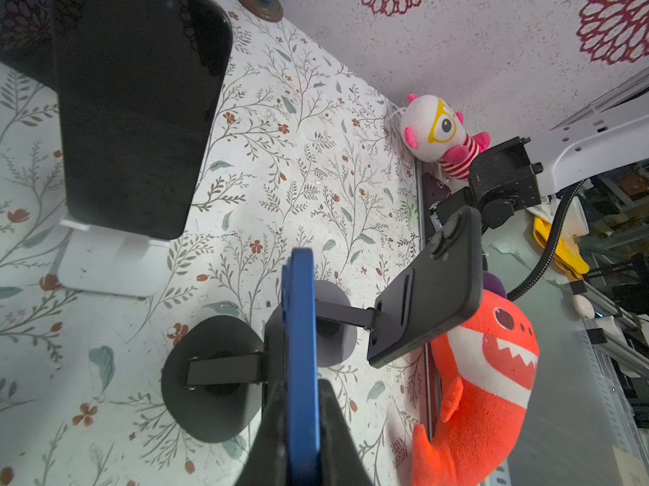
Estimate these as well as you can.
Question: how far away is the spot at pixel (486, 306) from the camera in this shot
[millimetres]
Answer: Looks like 308 millimetres.

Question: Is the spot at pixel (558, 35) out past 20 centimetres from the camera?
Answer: yes

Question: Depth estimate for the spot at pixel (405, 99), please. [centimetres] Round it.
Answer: Maybe 65 centimetres.

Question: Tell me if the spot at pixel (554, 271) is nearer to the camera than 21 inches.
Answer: no

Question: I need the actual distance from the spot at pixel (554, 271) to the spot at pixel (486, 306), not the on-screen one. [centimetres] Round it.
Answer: The distance is about 54 centimetres.

